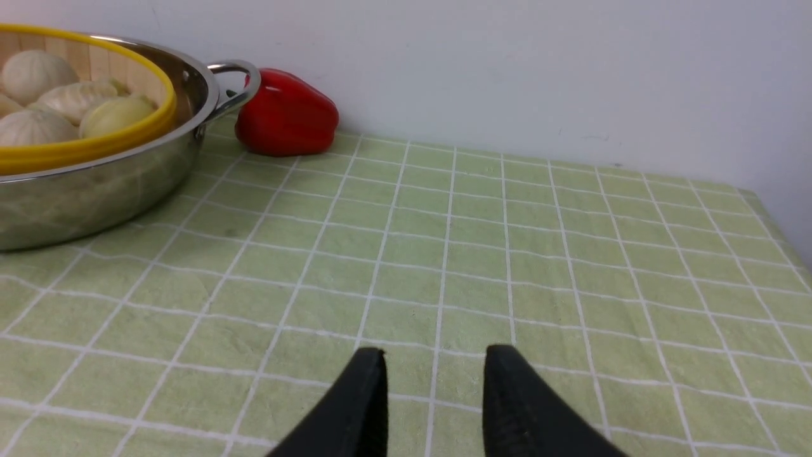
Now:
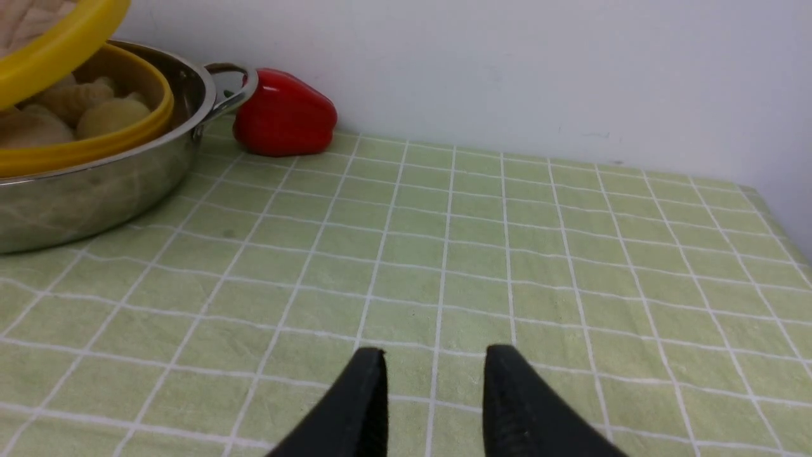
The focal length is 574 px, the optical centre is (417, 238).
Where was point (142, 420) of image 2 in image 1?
[144, 417]
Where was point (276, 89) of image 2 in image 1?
[279, 89]
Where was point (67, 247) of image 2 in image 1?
[69, 245]
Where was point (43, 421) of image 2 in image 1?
[45, 417]
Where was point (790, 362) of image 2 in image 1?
[787, 364]
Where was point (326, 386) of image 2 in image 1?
[327, 385]
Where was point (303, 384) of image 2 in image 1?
[304, 383]
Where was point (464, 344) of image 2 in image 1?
[464, 345]
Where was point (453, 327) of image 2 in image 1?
[453, 327]
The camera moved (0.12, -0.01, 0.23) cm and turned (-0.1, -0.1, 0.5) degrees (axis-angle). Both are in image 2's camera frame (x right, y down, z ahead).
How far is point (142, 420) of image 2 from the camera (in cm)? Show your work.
Match in image 1: (144, 417)
Lens distortion: small
Corrected for the turn = (144, 417) rotated by (0.1, 0.1, -0.5) degrees = (147, 418)
Disparity in x = 147 - 142 = 5 px, too small to triangulate
Depth by eye ≈ 28.6 cm
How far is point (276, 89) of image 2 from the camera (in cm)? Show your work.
Match in image 1: (279, 89)
Lens distortion: small
Corrected for the turn = (279, 89) rotated by (0.1, 0.1, -0.5) degrees = (279, 89)
Disparity in x = 279 - 276 = 3 px, too small to triangulate
Depth by eye ≈ 50.5 cm
